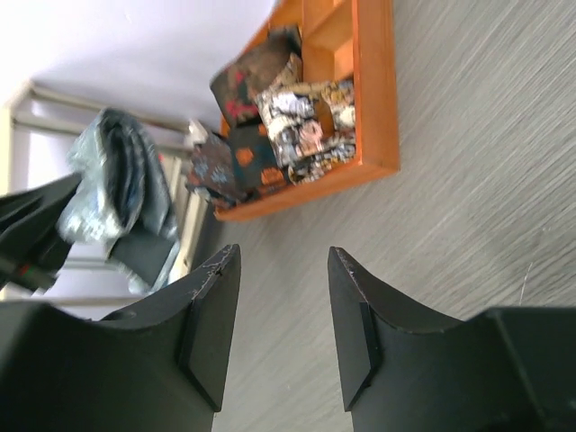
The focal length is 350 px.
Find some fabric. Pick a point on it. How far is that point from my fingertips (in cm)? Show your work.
Where the fingertips would meet: at (282, 258), depth ≈ 14.9 cm
Fabric: at (302, 114), depth ≈ 31.6 cm
Forward = object depth - fingertip depth = 31.6 - 14.9 = 16.7 cm
Right of the fingertips ≈ 1.5 cm
Down from the fingertips ≈ -10.8 cm
Total distance = √(forward² + right² + down²) = √(16.7² + 1.5² + (-10.8)²) = 19.9 cm
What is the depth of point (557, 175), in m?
0.21
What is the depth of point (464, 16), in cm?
27.7
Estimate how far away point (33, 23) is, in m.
0.53
